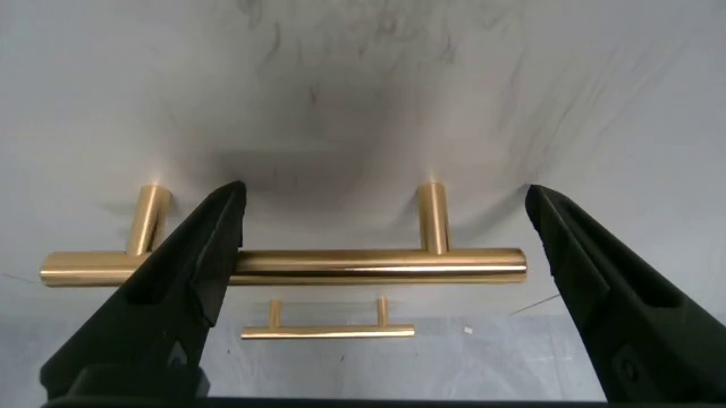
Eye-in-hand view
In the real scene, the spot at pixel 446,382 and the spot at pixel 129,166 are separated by four hundred eighty-seven millimetres, point to point.
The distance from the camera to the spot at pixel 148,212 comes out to one hundred thirty-six millimetres.
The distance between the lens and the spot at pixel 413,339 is five hundred sixteen millimetres.
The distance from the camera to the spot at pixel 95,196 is one hundred forty-seven millimetres.
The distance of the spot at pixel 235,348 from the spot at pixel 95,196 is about four hundred sixteen millimetres.
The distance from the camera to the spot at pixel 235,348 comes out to five hundred five millimetres.
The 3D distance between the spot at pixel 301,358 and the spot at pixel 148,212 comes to four hundred twenty-one millimetres.
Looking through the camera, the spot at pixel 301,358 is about five hundred three millimetres away.
